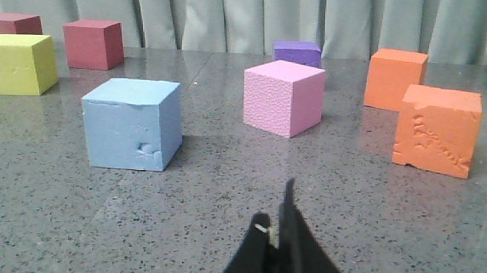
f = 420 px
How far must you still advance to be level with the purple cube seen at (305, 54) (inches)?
17.4 inches ahead.
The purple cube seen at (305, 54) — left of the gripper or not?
no
